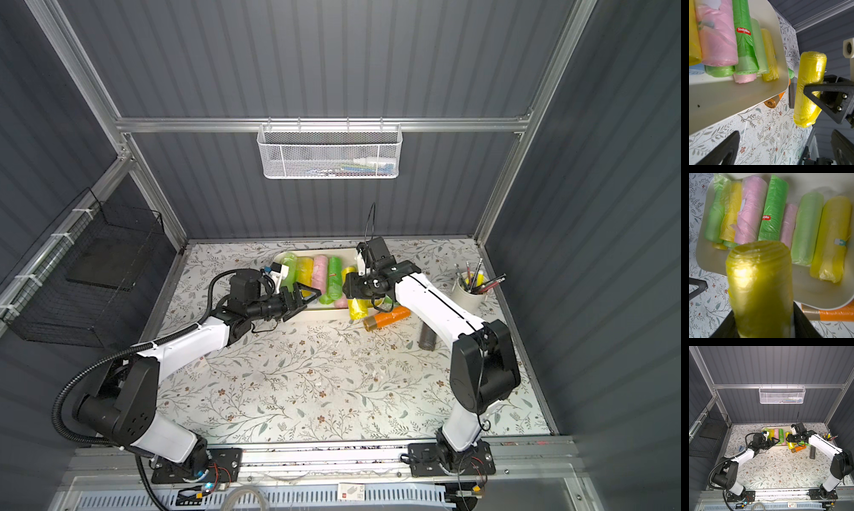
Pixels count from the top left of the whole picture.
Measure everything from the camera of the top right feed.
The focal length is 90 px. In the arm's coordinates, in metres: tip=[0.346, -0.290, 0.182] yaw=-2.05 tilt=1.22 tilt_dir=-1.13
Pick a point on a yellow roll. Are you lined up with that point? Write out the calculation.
Yellow roll: at (811, 71)
Where the gripper would land if lowered straight down: (709, 129)
Gap right in the picture ≈ 0.045 m
Gap up in the picture ≈ 0.082 m
Picture right, in the arm's axes = (cos(yaw), sin(yaw)) = (cos(-2.05), sin(-2.05)) = (-0.461, -0.887)
Picture up, in the arm's axes = (-sin(yaw), cos(yaw)) = (0.887, -0.461)
Move = gap right * picture right + gap up * picture up = 0.045 * (-0.461, -0.887) + 0.082 * (0.887, -0.461) = (0.052, -0.078) m
Target = tip + move = (0.346, -0.290) + (0.052, -0.078) = (0.398, -0.368) m
Distance to move = sqrt(0.052^2 + (-0.078)^2) = 0.094 m
Lined up (within 0.02 m)? 0.094 >= 0.02, so no
